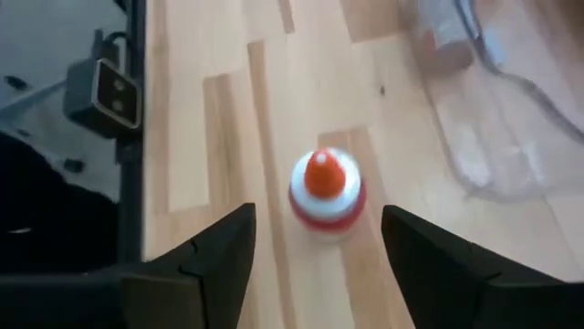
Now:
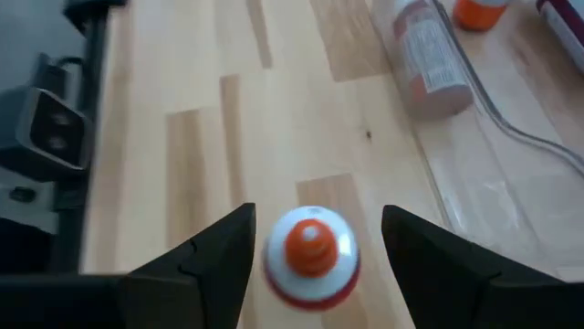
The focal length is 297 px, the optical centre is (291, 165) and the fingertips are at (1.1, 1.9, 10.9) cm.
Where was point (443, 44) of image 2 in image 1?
[453, 0]
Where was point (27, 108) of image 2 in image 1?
[95, 76]
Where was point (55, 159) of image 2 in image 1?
[117, 120]
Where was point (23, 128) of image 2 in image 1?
[93, 93]
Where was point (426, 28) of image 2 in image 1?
out of view
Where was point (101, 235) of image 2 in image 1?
[156, 182]
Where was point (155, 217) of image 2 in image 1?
[199, 166]
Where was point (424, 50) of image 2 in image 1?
[435, 7]
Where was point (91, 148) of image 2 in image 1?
[142, 110]
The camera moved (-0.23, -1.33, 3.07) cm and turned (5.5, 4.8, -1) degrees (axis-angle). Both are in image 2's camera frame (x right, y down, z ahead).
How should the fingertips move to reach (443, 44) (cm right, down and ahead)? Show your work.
Same point in image 1: (453, 0)
Lens distortion: small
Corrected for the turn = (453, 0) rotated by (-5.5, -4.8, 1) degrees = (418, 43)
Disparity in x = 418 - 443 = -25 px
Pixels from centre = 418 - 291 = 127 px
Depth = (focal length · move right - pixels from centre · move ahead) / disparity = (297 · (-0.23) - 127 · 3.07) / (-25) = (-68.31 - 389.89) / (-25) = -458.2 / (-25) = 18.3 cm
Right of the camera = (x - centre x) · depth / focal length = (443 - 291) · 18.3 / 297 = 9.4 cm
Down from the camera = (y - centre y) · depth / focal length = (44 - 165) · 18.3 / 297 = -7.5 cm
Offset = (right, down, depth) - fingertips = (9.4, -7.5, 18.3) - (1.1, 1.9, 10.9) = (8.3, -9.4, 7.4) cm
If I closed now, would that point be between the fingertips? no
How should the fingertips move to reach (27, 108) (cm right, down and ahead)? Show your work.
Same point in image 1: (95, 76)
Lens distortion: small
Corrected for the turn = (95, 76) rotated by (-5.5, -4.8, 1) degrees = (64, 98)
Disparity in x = 64 - 27 = 37 px
Pixels from centre = 64 - 291 = -227 px
Depth = (focal length · move right - pixels from centre · move ahead) / disparity = (297 · (-0.23) - (-227) · 3.07) / 37 = (-68.31 - (-696.89)) / 37 = 628.58 / 37 = 17.0 cm
Right of the camera ≈ -15.3 cm
Down from the camera ≈ -3.3 cm
Offset = (right, down, depth) - fingertips = (-15.3, -3.3, 17.0) - (1.1, 1.9, 10.9) = (-16.4, -5.2, 6.1) cm
If I closed now, would that point be between the fingertips? no
